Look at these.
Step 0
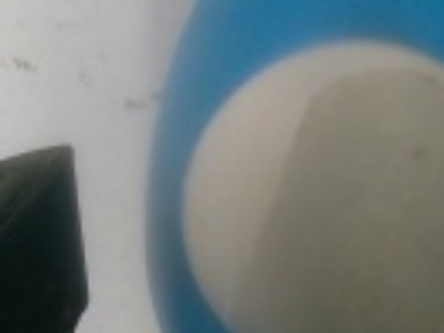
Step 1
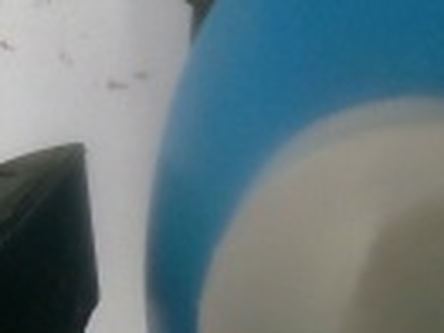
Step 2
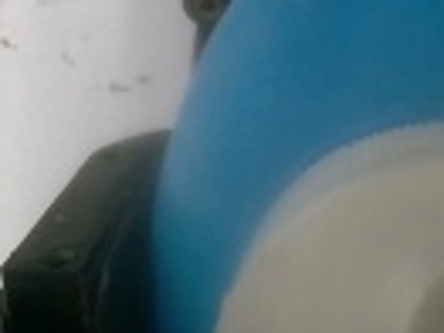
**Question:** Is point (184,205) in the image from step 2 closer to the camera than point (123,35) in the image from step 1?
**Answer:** yes

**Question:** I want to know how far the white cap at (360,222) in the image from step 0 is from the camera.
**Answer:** 92 millimetres

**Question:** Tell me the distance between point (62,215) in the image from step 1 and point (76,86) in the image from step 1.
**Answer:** 175 millimetres

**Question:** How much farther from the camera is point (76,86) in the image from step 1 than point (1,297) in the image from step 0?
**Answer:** 184 millimetres

